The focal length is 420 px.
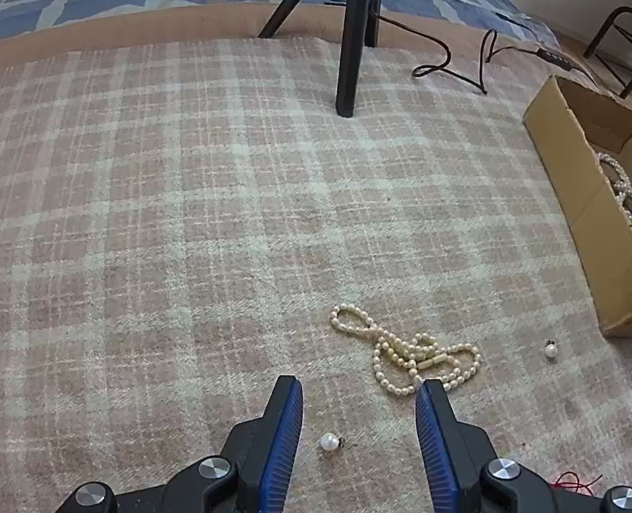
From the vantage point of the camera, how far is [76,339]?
0.192 meters

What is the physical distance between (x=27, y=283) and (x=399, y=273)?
0.742 feet

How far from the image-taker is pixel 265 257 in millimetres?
240

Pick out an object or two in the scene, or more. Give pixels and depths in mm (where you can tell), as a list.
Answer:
- cardboard box [591, 210]: 276 mm
- cream pearl necklace [402, 354]
- plaid blanket [118, 262]: 220 mm

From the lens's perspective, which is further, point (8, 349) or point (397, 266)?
point (397, 266)

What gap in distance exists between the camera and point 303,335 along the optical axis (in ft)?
0.720

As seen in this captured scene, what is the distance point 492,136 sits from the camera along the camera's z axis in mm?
358

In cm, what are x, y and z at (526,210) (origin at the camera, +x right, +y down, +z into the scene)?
(16.9, -3.9, 30.7)

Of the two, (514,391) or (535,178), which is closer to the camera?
(514,391)

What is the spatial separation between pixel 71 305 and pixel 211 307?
3.22 inches

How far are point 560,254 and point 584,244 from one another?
0.97 inches

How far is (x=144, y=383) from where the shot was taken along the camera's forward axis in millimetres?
189

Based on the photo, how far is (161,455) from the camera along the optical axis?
0.564ft

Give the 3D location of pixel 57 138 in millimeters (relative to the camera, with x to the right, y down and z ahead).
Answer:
(-196, -91, 262)

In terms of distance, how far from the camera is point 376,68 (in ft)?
1.238

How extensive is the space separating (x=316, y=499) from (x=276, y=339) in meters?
0.085

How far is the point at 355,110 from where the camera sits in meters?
0.333

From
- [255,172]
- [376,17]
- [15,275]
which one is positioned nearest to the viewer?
[15,275]
